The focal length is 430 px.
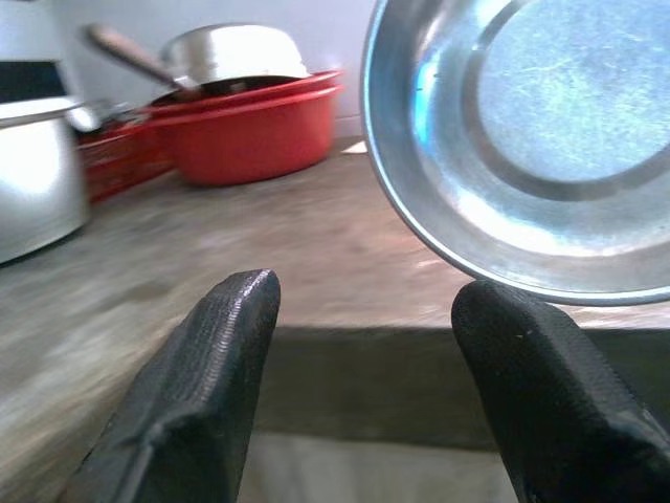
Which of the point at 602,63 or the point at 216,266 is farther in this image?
the point at 216,266

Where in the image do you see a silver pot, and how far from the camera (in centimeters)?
(36, 177), 37.3 centimeters

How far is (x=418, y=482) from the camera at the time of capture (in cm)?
26.1

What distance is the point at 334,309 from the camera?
219 millimetres

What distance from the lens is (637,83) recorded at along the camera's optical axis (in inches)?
5.70

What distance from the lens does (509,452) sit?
0.250 feet

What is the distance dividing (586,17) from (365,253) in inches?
6.64

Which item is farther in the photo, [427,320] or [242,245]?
[242,245]

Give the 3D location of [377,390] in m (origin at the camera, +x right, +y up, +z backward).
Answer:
(0.019, -0.071, -0.212)

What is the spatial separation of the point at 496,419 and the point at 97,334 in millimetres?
220

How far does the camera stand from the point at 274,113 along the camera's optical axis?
0.485 meters

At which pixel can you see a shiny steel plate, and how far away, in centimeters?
(523, 135), 16.5 centimeters

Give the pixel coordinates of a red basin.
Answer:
(252, 131)

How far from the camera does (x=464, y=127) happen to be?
0.173 meters

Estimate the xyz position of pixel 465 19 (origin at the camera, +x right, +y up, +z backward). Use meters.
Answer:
(0.051, 0.091, -0.170)

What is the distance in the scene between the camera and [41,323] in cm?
25.6

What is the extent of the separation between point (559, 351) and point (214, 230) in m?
0.345

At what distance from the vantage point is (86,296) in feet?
0.930

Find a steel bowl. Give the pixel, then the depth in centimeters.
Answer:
(237, 51), 51.6 centimeters

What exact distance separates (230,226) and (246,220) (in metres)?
0.017

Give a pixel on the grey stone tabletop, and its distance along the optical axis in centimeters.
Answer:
[241, 237], 34.7 centimeters

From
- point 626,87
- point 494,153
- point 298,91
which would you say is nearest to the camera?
point 626,87
